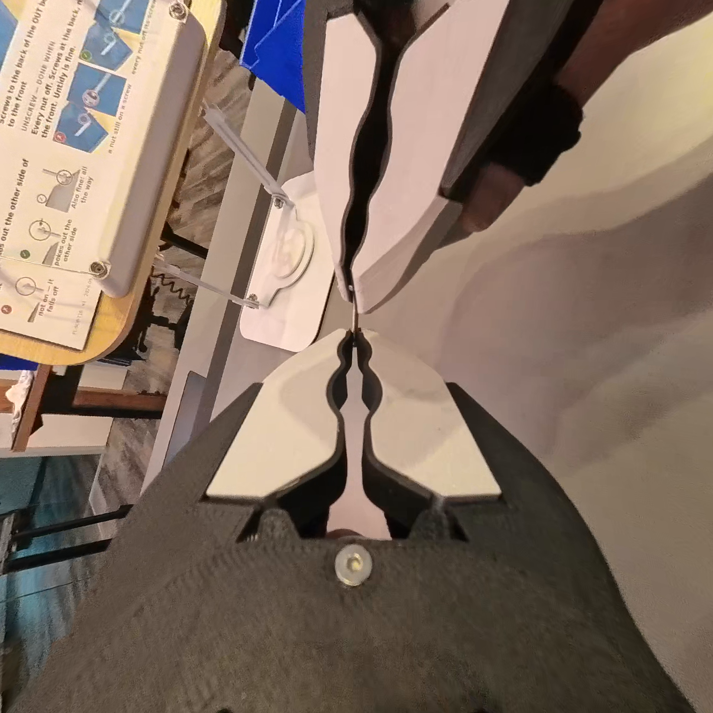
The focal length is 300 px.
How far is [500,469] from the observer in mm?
68

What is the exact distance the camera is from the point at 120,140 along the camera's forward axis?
0.224 metres

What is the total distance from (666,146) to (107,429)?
14.706 ft

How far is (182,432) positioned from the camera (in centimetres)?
48.3

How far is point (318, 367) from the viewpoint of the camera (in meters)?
0.101

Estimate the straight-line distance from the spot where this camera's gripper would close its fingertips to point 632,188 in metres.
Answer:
0.182

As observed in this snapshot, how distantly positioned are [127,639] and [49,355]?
269 millimetres

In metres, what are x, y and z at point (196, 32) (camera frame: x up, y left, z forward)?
(0.239, 0.118, 0.221)

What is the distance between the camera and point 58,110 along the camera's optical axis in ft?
0.722

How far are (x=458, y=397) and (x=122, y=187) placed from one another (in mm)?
257

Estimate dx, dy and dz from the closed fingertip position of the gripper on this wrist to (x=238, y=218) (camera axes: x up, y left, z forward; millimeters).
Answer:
(223, 199, 363)

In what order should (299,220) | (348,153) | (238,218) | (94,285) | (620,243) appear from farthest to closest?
(238,218)
(299,220)
(94,285)
(620,243)
(348,153)

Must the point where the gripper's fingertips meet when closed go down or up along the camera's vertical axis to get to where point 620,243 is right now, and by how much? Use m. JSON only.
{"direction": "up", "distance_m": 0.053}

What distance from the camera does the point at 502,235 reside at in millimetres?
213

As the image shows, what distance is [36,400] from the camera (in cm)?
117.5

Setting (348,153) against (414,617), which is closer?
(414,617)

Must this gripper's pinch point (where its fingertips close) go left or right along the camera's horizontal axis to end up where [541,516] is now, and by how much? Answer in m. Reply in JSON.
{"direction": "right", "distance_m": 0.037}

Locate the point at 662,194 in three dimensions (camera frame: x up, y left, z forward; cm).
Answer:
(8.7, -16.5, 16.2)

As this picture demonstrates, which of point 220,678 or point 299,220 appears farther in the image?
point 299,220

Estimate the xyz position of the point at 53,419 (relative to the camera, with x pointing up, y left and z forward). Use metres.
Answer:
(-0.642, 3.072, 3.034)

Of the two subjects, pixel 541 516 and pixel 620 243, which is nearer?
pixel 541 516

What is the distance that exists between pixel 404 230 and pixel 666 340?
153mm

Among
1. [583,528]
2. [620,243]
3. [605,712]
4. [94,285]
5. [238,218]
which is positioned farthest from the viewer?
[238,218]

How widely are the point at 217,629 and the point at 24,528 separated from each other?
6861mm

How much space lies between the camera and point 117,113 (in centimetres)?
22.3

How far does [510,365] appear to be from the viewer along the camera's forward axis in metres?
0.194

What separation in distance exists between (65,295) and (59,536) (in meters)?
5.663
